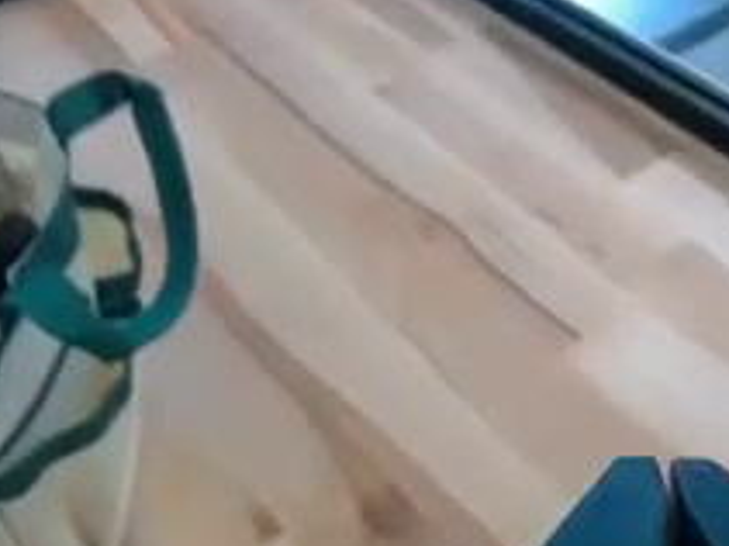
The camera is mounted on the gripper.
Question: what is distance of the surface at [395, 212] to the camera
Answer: 22 inches

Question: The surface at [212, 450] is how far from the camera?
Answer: 19 inches

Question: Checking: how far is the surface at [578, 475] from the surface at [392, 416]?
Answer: 3 inches

